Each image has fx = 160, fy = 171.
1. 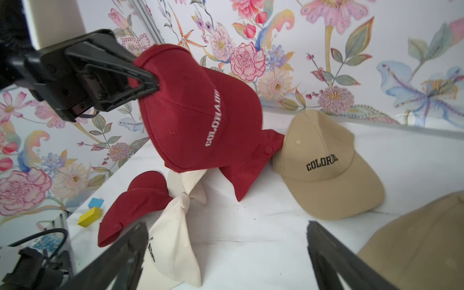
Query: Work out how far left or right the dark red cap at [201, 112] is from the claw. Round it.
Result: Left: 3 cm.
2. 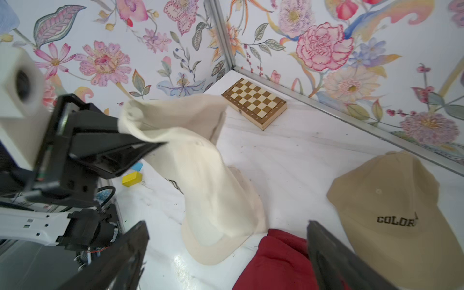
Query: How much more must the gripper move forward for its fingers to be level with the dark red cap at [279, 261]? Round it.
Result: 10 cm.
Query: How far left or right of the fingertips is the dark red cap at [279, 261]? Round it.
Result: Right: 9 cm.
